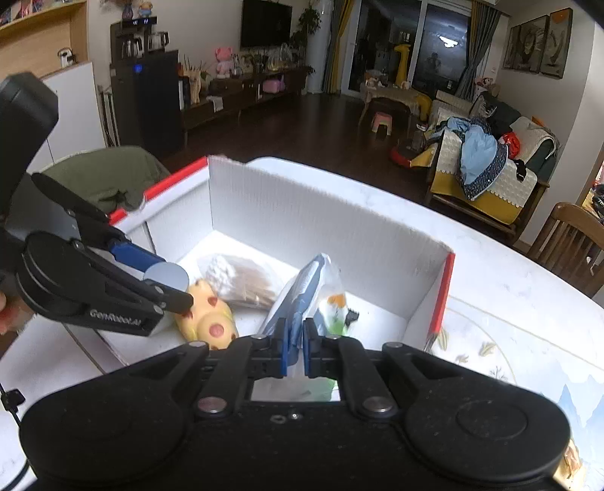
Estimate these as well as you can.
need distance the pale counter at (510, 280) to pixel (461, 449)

Close to 0.452 m.

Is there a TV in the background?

Yes, a dark TV is on the far wall.

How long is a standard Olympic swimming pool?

An Olympic swimming pool is 50 metres long.

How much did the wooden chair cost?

I can't tell the chair's price from a photo.

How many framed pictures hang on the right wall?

Three framed pictures hang on the right wall.

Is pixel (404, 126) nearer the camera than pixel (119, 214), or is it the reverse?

Pixel (119, 214) sits closer.

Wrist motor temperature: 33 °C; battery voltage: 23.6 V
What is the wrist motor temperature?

The wrist motor temperature is 33 °C.

